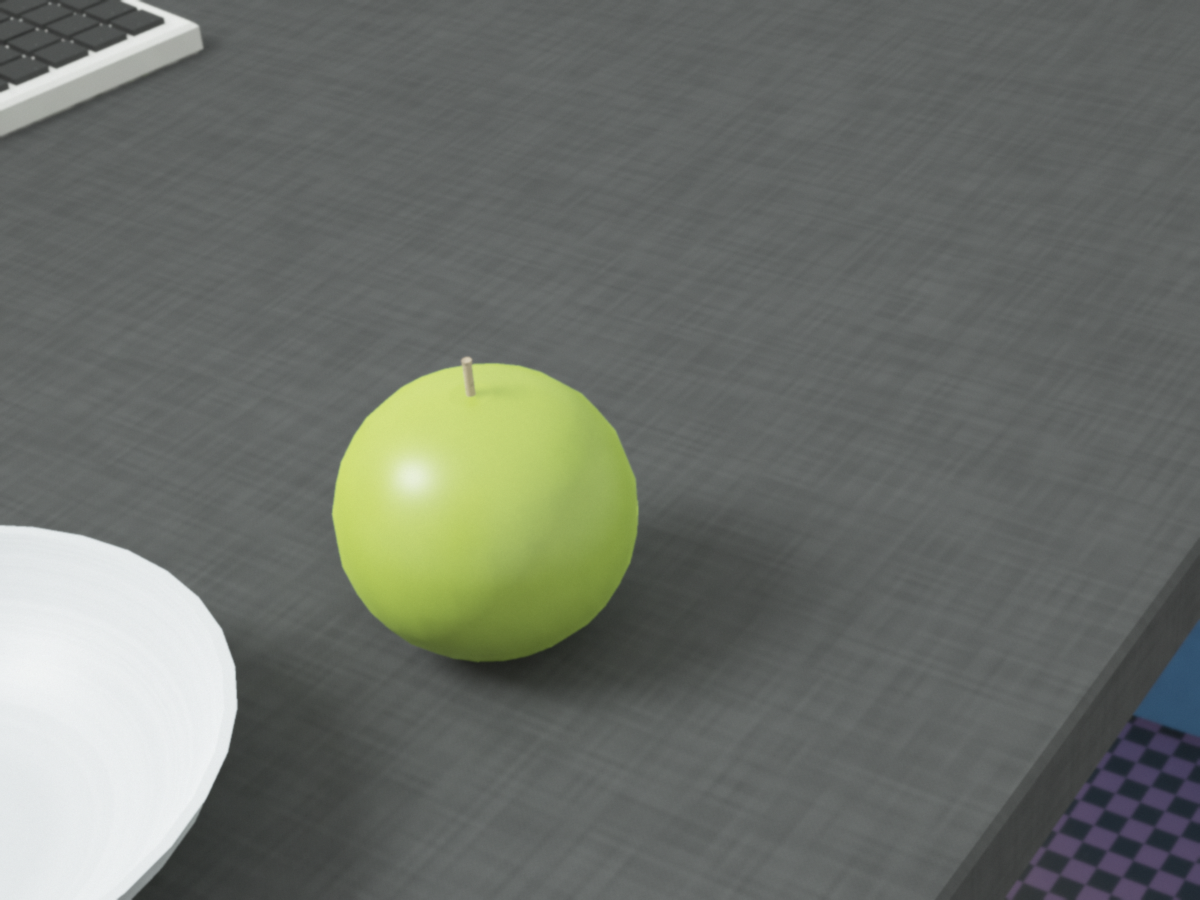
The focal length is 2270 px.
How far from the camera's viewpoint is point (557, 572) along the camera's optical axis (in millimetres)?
560

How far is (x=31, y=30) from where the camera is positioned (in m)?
0.936

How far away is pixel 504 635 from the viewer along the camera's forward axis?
567 millimetres

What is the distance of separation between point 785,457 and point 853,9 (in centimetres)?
32.4

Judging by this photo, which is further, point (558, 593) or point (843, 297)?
point (843, 297)

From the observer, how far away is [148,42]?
0.924 m

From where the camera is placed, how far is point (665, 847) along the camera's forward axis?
1.757 feet

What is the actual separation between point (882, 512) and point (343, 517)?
0.159 meters

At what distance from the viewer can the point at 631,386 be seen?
0.704 meters

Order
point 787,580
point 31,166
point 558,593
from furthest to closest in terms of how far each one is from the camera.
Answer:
point 31,166
point 787,580
point 558,593

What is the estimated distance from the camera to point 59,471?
69.0 cm

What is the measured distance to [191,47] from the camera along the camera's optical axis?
938mm

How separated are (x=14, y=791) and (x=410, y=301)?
0.822 ft

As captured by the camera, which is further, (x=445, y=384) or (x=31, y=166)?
(x=31, y=166)

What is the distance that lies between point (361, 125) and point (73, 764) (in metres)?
0.368

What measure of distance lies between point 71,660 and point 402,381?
167mm

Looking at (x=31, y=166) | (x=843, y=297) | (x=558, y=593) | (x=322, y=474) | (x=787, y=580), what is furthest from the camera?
(x=31, y=166)

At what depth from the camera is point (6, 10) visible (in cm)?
95.5

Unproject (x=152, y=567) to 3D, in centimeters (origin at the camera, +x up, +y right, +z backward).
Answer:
(-3.0, -11.5, -58.1)

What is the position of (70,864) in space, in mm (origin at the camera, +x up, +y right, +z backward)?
(-99, -126, -541)

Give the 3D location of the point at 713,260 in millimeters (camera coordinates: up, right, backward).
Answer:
(64, 38, -766)
